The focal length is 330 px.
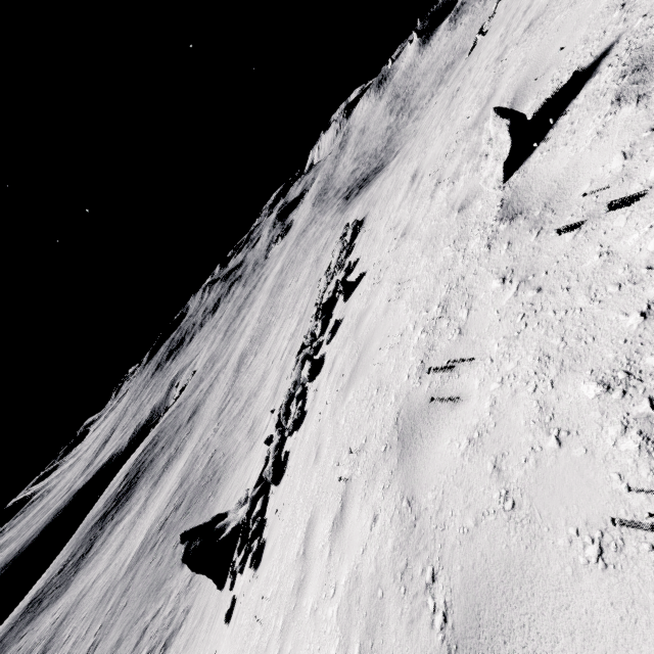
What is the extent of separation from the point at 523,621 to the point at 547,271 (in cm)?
185

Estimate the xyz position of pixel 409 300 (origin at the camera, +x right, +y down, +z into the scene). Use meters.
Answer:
(1.12, -0.35, 4.45)

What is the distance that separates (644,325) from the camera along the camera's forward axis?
1.39 m

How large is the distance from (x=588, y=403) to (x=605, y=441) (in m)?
0.19

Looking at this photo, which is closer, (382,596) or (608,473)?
(608,473)

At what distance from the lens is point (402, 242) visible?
6707 millimetres

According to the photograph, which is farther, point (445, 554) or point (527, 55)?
point (527, 55)

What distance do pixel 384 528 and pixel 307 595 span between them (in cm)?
161

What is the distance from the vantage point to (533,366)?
1.84m

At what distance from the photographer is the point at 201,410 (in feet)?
170

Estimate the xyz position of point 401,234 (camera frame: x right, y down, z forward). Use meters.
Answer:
(1.64, -2.04, 7.23)

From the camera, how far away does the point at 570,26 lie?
3816mm

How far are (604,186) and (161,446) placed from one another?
216ft

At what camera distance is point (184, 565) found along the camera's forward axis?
1889cm

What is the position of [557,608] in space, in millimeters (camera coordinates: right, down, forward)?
(835, 1020, 1185)

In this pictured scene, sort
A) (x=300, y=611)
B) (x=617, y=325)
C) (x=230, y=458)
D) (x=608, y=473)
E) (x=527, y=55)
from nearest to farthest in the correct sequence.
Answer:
1. (x=608, y=473)
2. (x=617, y=325)
3. (x=300, y=611)
4. (x=527, y=55)
5. (x=230, y=458)

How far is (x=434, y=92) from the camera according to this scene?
179 feet

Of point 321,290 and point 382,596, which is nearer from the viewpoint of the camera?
point 382,596

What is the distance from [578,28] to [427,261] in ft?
9.43

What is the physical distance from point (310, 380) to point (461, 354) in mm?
7212

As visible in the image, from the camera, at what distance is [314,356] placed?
39.4ft

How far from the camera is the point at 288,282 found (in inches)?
1758

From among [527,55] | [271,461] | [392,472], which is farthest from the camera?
[271,461]
